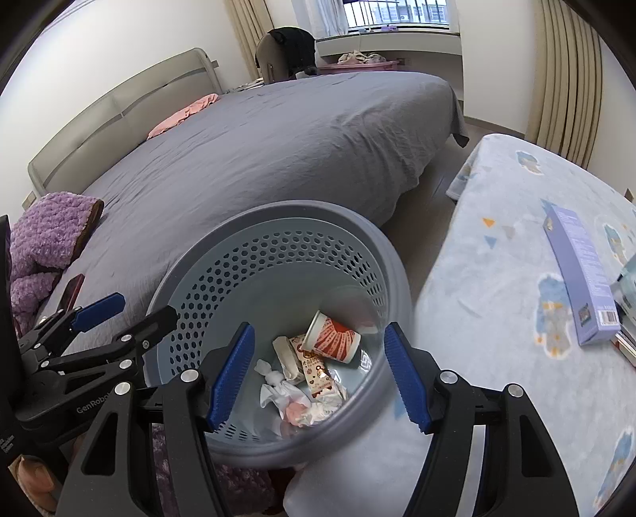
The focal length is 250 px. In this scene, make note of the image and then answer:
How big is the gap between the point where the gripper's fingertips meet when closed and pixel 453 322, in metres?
0.106

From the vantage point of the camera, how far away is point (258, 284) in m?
0.345

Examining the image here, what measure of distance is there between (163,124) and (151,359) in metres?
2.043

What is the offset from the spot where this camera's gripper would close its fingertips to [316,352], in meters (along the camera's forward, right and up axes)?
(0.241, -0.006, -0.090)

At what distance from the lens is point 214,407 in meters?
0.065

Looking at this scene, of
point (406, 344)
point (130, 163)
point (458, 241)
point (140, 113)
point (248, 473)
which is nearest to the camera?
point (406, 344)

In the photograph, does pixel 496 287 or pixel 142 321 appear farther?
pixel 496 287

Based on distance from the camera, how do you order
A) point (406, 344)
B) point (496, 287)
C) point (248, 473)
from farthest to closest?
point (248, 473)
point (496, 287)
point (406, 344)

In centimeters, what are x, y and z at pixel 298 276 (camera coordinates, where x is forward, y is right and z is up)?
(34.4, -2.9, -0.7)

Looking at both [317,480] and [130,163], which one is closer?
[317,480]

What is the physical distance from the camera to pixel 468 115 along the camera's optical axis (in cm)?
132.3

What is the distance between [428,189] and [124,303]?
1.083 m

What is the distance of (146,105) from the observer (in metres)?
1.257

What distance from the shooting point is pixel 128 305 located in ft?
0.794

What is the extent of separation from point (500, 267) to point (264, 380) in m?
0.388

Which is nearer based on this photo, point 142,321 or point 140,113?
point 142,321

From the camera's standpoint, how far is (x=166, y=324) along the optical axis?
13.7cm

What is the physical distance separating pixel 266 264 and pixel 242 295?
5.9 cm

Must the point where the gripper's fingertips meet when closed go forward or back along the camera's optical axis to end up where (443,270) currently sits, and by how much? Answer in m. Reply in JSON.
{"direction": "forward", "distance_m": 0.064}

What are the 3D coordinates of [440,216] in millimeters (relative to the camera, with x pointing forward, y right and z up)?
(847, 465, 214)

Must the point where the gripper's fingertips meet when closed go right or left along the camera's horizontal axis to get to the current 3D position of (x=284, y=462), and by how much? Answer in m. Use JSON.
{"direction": "left", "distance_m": 0.023}

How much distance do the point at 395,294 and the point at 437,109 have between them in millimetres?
834

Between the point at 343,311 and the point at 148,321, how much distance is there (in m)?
0.287

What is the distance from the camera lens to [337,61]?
5.740 ft

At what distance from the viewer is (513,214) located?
0.213m

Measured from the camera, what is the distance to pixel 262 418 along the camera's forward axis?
1.076ft

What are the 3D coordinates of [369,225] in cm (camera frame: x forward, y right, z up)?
(21.0, 4.3, 4.1)
